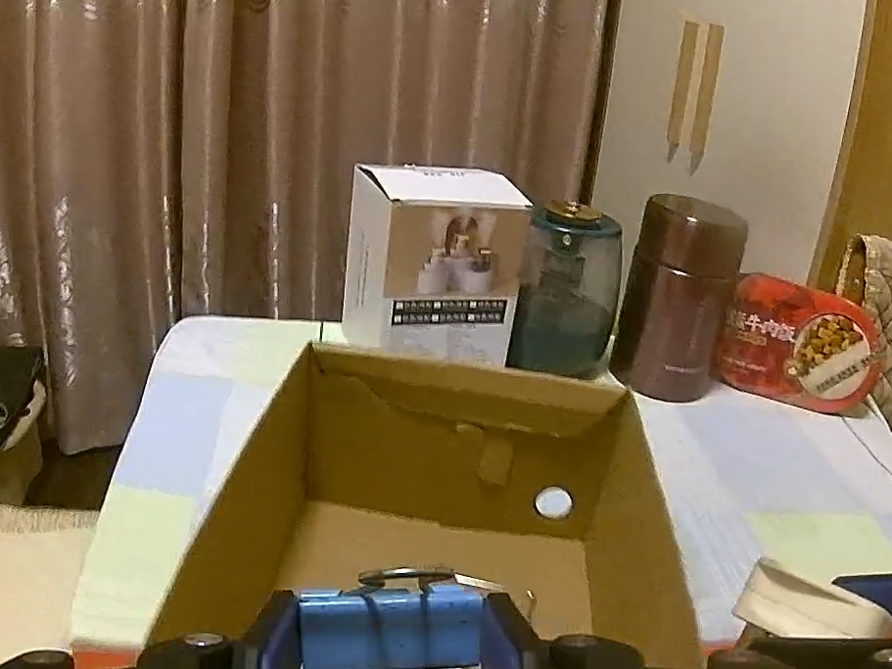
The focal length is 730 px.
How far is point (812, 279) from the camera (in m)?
0.806
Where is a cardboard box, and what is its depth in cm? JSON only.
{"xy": [438, 240], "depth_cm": 60.6}
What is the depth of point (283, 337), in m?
0.743
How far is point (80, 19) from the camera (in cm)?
122.3
